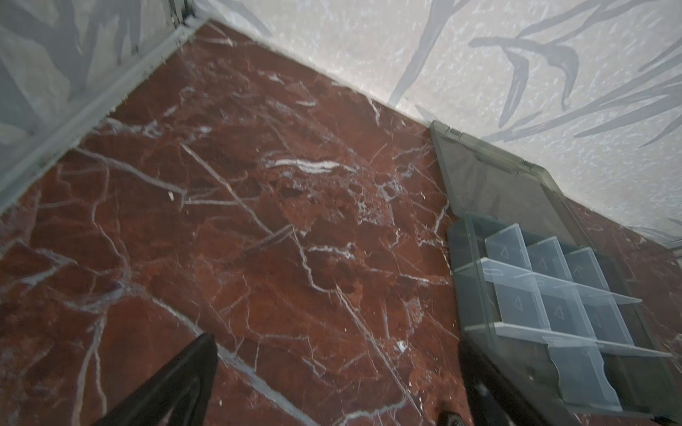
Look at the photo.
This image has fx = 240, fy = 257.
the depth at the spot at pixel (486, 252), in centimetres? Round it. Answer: 36cm
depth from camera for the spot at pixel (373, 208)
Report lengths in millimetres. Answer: 325mm
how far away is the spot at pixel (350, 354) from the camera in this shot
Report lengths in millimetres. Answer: 236mm
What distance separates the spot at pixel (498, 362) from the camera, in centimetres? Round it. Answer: 7cm
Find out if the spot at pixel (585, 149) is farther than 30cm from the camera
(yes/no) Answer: yes
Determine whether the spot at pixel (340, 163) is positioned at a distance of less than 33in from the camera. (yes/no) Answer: yes
